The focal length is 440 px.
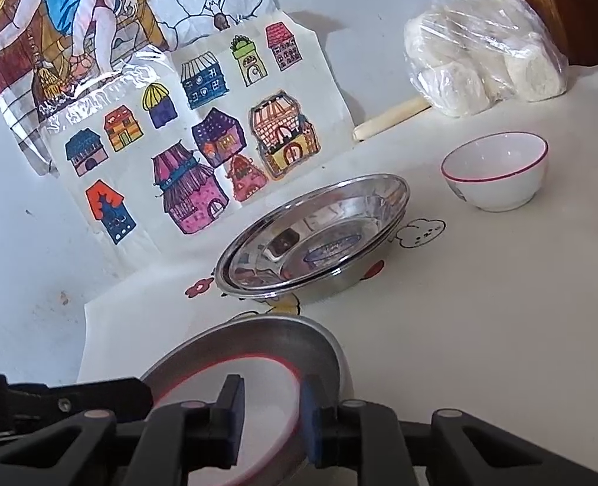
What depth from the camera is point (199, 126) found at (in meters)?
0.524

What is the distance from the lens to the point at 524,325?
20.5 cm

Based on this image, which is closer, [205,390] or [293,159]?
[205,390]

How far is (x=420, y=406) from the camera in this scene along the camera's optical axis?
193 mm

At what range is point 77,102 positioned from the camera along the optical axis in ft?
1.522

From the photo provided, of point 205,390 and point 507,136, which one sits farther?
point 507,136

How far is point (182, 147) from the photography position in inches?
20.72

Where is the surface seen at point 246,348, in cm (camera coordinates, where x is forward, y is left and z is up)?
(19.3, 2.4, -4.7)

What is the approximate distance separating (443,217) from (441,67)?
0.885 feet

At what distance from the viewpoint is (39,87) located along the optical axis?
440mm

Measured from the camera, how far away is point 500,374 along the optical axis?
186 millimetres

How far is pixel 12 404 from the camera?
0.107 m

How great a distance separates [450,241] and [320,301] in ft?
0.342

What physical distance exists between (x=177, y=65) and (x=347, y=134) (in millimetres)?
246

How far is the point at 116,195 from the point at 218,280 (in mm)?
254

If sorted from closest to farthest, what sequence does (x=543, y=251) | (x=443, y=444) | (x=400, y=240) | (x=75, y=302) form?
(x=443, y=444)
(x=543, y=251)
(x=400, y=240)
(x=75, y=302)

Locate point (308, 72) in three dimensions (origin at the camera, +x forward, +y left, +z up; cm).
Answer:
(55.9, -1.5, 23.0)

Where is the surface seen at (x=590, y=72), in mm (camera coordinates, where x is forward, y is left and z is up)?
(465, -396, 239)

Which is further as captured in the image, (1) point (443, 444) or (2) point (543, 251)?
(2) point (543, 251)

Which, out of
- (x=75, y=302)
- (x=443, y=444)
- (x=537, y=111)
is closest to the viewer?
(x=443, y=444)

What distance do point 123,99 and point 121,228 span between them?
0.164 metres

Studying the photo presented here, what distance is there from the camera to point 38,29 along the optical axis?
1.371 feet

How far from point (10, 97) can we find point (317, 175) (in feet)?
1.306
